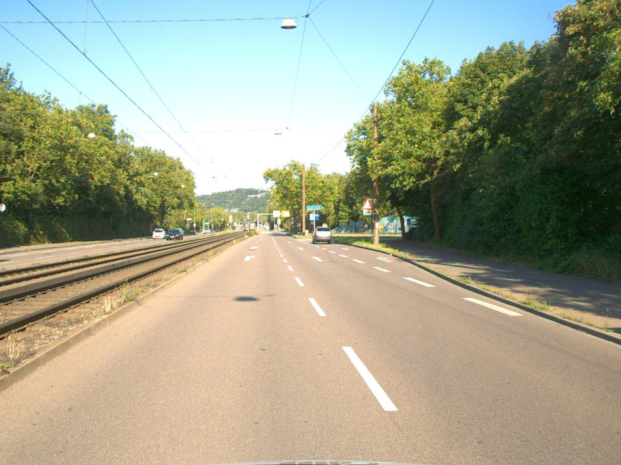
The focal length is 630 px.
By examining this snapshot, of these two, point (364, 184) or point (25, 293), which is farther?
point (364, 184)

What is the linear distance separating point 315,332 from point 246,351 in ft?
5.51

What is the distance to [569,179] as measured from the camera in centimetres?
2195

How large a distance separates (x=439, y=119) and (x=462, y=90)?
3601 mm

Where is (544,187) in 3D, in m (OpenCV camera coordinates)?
(8.35, -1.53, 22.58)

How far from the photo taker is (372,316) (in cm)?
1083

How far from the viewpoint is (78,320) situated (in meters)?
9.32

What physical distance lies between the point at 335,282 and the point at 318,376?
36.2 ft

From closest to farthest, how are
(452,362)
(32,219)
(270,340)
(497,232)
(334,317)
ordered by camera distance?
1. (452,362)
2. (270,340)
3. (334,317)
4. (497,232)
5. (32,219)

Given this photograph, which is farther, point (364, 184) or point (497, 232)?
point (364, 184)

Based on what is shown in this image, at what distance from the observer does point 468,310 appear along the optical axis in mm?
11526

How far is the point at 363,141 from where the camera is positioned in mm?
65306

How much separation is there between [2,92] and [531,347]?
63816 millimetres

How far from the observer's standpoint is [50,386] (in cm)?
580

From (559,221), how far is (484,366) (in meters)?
16.7

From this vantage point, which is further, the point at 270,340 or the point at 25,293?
the point at 25,293

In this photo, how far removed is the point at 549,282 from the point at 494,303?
167 inches

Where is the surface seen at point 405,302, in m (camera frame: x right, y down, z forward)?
(1.92, 1.36, 12.75)

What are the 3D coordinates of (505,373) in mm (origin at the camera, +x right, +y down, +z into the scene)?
(2034, 1401, 6594)

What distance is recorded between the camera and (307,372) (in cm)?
658

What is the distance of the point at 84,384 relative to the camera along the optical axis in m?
5.93

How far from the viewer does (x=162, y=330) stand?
910 centimetres

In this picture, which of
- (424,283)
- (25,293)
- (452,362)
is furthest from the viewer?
(424,283)
